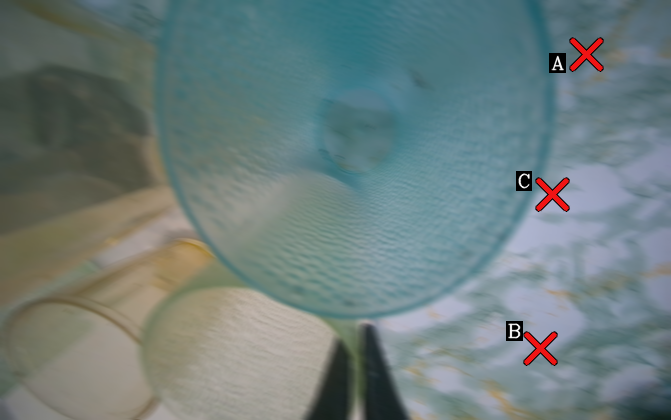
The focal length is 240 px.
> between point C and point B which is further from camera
Point B.
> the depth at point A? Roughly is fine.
14 cm.
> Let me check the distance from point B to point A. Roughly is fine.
21 cm.
